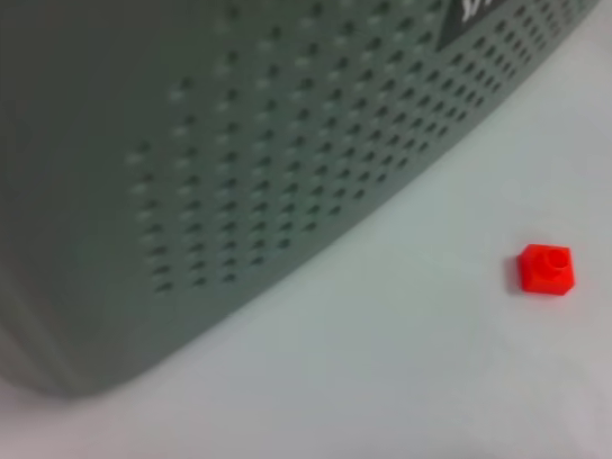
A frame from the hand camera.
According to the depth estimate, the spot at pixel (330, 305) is 239 millimeters from the camera.
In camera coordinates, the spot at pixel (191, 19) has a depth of 111 millimeters.
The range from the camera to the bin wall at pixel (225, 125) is 139 millimeters.
